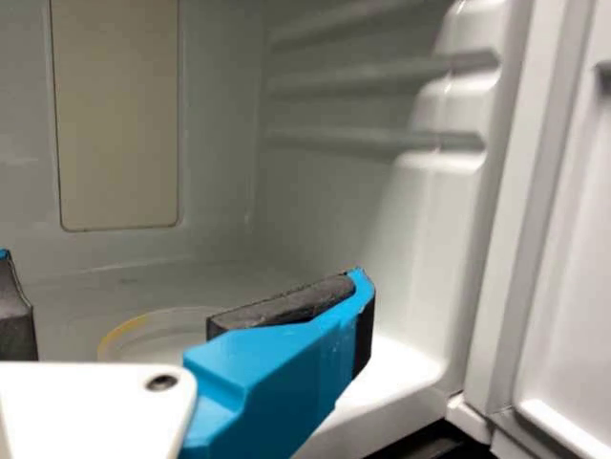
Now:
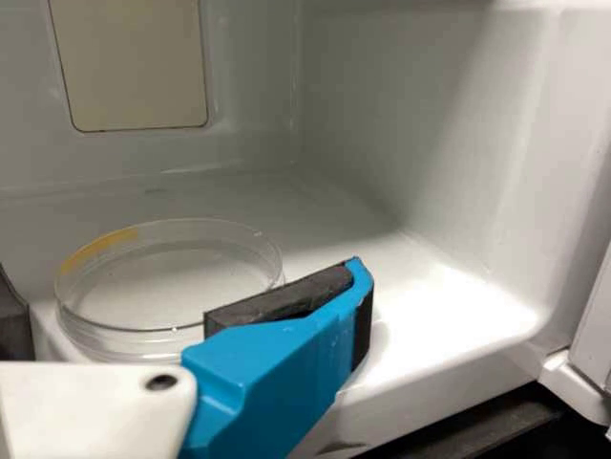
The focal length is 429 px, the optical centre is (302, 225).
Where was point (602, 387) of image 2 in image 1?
[485, 414]
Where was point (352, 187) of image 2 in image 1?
[300, 275]
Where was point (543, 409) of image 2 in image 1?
[451, 441]
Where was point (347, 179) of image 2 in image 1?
[296, 268]
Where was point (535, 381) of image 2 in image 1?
[442, 418]
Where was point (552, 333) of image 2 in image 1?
[450, 380]
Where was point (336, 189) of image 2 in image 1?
[286, 277]
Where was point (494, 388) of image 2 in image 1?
[414, 424]
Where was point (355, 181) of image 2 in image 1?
[302, 270]
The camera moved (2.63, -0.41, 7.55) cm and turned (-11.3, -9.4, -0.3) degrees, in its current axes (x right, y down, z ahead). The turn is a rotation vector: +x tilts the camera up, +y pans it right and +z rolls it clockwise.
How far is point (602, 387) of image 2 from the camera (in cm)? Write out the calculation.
In image 1: (485, 414)
Lens distortion: small
Without the rotation = (485, 414) rotated by (11.3, 9.4, 0.3) degrees = (558, 332)
Shift in y = 332 - 387 = -55 px
Pixels from centre = 332 - 225 = 107 px
Depth = (focal length · move down - pixels from centre · move ahead) / shift = (429 · (-0.41) - 107 · 7.55) / (-55) = (-175.89 - 807.85) / (-55) = -983.74 / (-55) = 17.9 cm
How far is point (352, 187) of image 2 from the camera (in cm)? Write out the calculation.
In image 1: (300, 275)
Lens distortion: small
Without the rotation = (300, 275) rotated by (11.3, 9.4, 0.3) degrees = (371, 190)
Shift in x = 371 - 352 = 19 px
Pixels from centre = 371 - 302 = 69 px
Depth = (focal length · move right - pixels from centre · move ahead) / shift = (429 · 2.63 - 69 · 7.55) / 19 = (1128.27 - 520.95) / 19 = 607.32 / 19 = 32.0 cm
